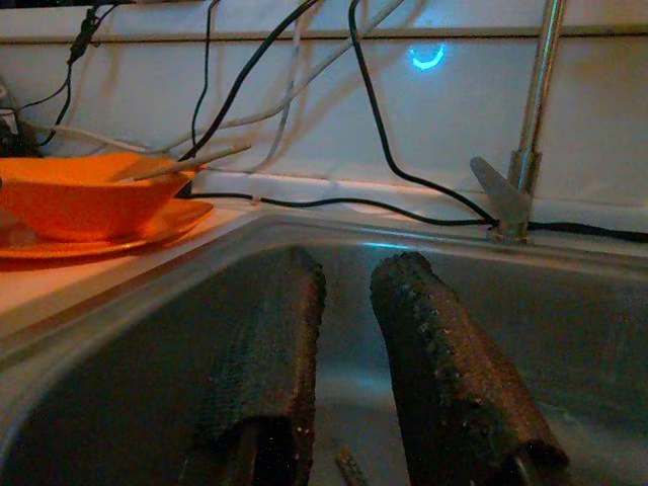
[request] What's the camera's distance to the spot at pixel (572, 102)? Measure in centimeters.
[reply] Close to 38.5 cm.
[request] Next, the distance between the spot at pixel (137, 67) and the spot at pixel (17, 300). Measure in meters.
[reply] 0.392 m or so.
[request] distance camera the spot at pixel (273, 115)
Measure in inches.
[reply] It's roughly 18.6 in from the lens.
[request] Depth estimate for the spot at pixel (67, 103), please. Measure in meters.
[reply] Roughly 0.587 m from the viewpoint.
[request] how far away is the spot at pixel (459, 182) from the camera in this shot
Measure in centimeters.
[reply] I'd estimate 43.2 cm.
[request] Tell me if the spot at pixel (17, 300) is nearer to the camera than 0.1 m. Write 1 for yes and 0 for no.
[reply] 0
